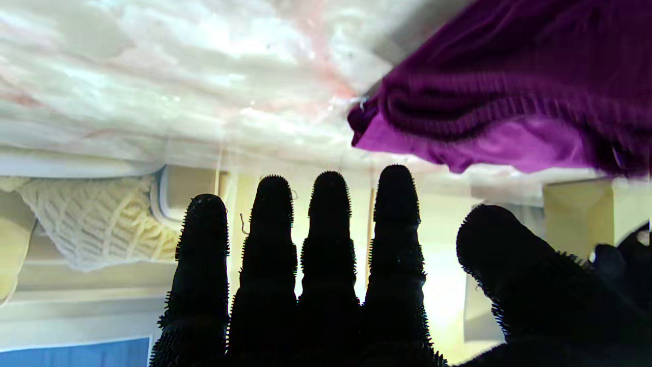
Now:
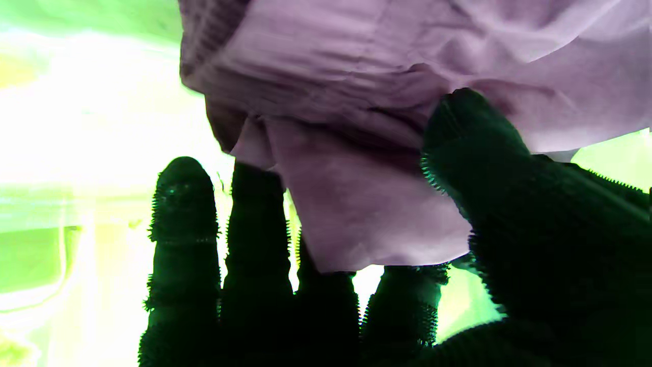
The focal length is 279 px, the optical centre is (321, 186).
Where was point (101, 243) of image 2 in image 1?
[239, 187]
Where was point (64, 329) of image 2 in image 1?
hidden
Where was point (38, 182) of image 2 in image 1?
[277, 145]
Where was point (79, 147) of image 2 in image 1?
[332, 135]
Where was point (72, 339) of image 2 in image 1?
hidden
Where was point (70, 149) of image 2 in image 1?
[327, 135]
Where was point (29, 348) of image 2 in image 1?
hidden
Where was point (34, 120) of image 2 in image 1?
[338, 123]
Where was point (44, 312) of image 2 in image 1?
hidden
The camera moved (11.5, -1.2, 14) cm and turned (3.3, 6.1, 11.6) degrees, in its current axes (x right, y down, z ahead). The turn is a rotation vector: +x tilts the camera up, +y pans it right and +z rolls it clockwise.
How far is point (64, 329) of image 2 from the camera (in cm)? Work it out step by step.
In image 1: hidden, so can't triangulate
Estimated depth ~ 38.1 cm
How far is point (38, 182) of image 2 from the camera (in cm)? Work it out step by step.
In image 1: (277, 145)
Lens distortion: small
With the camera's turn undone = (277, 145) rotated by (-3.3, -6.1, -11.6) degrees = (241, 173)
Shift in x = 241 - 38 = 203 px
Pixels from centre = 241 - 321 = -80 px
Depth = (focal length * move right - pixels from centre * move ahead) / shift = (279 * 11.5 - (-80) * 14) / 203 = (3208.5 - (-1120)) / 203 = 4328.5 / 203 = 21.3 cm
